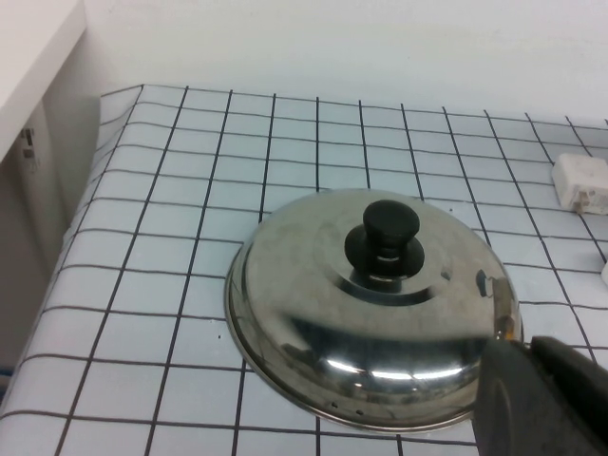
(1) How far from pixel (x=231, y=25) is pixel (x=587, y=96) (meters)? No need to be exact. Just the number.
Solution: 0.43
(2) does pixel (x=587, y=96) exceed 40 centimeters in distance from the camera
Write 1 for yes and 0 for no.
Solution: 1
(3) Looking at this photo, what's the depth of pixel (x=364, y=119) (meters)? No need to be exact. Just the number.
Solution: 0.66
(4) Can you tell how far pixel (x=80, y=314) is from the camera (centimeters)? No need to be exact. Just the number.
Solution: 40
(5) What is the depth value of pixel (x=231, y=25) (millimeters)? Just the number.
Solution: 649
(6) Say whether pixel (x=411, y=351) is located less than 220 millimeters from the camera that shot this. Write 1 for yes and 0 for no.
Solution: 0
